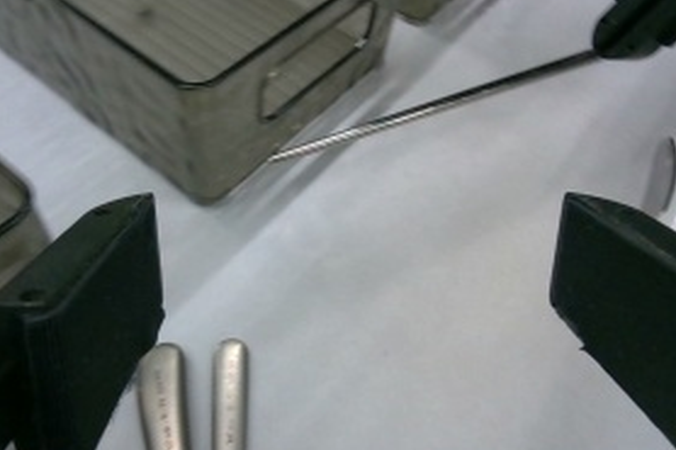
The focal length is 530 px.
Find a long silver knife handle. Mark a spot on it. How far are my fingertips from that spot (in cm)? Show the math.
Where the fingertips would meet: at (360, 220), depth ≈ 11.4 cm
Long silver knife handle: at (159, 378), depth ≈ 19.5 cm
Ahead = object depth − fingertip depth = 19.5 − 11.4 = 8.1 cm
Right of the fingertips ≈ -6.8 cm
Down from the fingertips ≈ 6.4 cm
Distance = √(ahead² + right² + down²) = √(8.1² + (-6.8)² + 6.4²) = 12.4 cm
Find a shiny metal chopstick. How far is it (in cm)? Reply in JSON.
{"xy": [348, 132], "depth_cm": 27.8}
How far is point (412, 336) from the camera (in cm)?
21.7
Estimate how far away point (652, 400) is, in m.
0.075
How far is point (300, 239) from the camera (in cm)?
23.9
